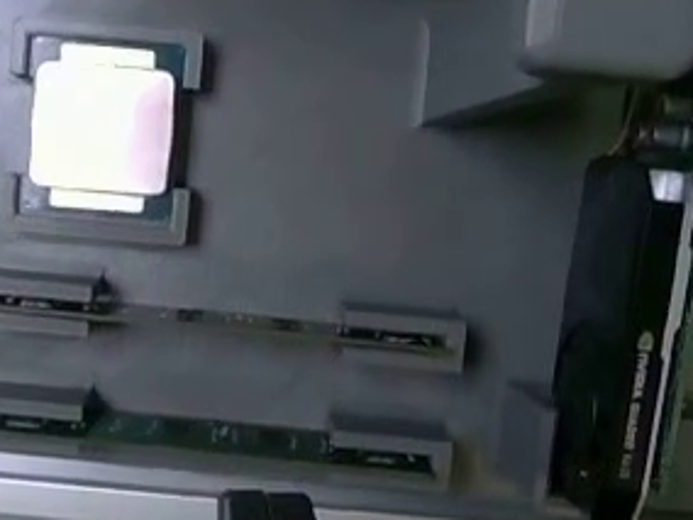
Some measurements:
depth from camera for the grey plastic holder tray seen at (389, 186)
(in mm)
In camera coordinates, the grey plastic holder tray seen at (389, 186) has a depth of 305 millimetres.
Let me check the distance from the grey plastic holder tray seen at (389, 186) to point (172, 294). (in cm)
Between the grey plastic holder tray seen at (389, 186) and point (172, 294), the distance is 7.6 centimetres.
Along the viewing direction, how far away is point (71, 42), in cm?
Point (71, 42) has a depth from the camera of 28.1 centimetres.
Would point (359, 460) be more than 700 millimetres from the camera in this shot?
no
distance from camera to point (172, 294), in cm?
The depth of point (172, 294) is 30.1 centimetres.
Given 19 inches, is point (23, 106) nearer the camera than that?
yes
